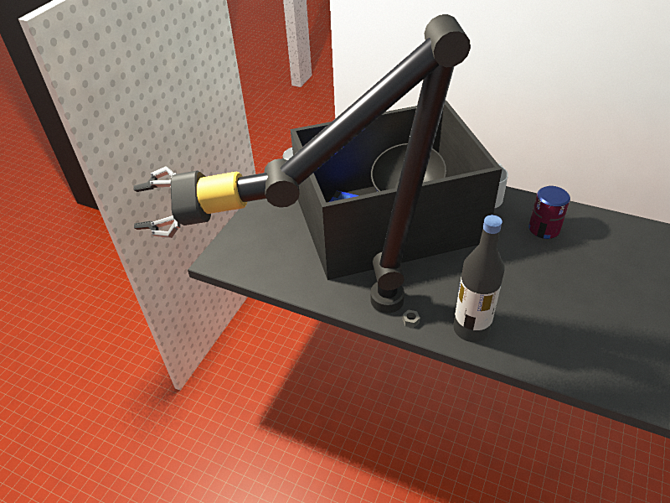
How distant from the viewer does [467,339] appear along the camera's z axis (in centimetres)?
120.6

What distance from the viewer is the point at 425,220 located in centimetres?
130.0

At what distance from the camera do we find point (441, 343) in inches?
47.56

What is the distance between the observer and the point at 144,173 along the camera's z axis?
1.438 meters

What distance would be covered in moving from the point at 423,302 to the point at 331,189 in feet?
1.402

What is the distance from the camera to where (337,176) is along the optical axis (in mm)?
1519

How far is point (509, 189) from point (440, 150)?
0.210 metres

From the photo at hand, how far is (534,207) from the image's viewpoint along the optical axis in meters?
1.386

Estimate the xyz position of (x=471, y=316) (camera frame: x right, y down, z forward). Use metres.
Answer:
(0.269, 0.128, 1.152)

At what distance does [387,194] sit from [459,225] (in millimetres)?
225

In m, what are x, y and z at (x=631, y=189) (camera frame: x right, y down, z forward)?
(0.875, -0.181, 1.726)

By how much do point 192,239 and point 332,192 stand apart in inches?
17.97

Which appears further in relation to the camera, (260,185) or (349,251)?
(349,251)

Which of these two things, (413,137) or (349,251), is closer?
(413,137)

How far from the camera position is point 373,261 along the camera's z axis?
123.4 centimetres

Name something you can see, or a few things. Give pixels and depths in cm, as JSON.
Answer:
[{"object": "can", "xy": [548, 212], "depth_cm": 135.3}, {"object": "nut", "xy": [409, 322], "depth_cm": 123.0}, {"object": "bottle", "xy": [480, 285], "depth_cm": 108.6}]

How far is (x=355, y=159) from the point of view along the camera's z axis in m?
1.499

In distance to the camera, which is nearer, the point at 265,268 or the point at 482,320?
the point at 482,320
